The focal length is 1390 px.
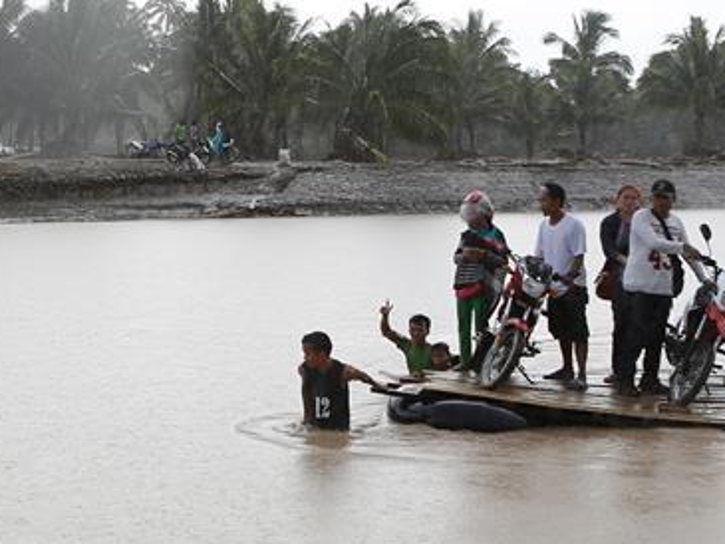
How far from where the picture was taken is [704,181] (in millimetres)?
51871

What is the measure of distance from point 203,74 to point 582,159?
15098mm

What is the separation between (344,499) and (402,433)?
193 cm

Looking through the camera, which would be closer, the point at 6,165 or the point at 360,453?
the point at 360,453

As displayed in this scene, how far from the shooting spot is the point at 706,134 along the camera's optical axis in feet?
254

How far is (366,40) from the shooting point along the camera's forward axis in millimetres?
54595

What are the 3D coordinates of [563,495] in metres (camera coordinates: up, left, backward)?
(-1.20, -1.07, -7.88)

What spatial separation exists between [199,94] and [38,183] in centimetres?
1196

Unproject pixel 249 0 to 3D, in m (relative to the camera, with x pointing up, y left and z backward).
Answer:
(10.48, 4.33, -53.34)

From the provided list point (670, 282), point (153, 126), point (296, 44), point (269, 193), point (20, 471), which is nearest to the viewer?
point (20, 471)

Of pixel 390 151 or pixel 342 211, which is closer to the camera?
pixel 342 211

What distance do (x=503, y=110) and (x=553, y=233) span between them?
56046mm

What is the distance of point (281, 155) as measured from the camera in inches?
1924

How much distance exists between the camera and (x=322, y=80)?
54.4 m

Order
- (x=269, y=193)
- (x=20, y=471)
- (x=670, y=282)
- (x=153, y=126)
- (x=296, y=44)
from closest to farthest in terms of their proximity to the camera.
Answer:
(x=20, y=471) < (x=670, y=282) < (x=269, y=193) < (x=296, y=44) < (x=153, y=126)

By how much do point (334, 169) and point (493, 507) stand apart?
40278 mm

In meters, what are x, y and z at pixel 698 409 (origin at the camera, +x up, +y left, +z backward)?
(-0.94, -2.30, -10.16)

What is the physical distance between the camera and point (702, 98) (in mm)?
66299

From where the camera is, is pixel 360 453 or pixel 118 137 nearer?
pixel 360 453

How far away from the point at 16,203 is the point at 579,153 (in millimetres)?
28684

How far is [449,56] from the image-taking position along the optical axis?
54.2 meters

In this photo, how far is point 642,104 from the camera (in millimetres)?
69756

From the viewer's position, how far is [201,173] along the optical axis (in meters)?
44.8
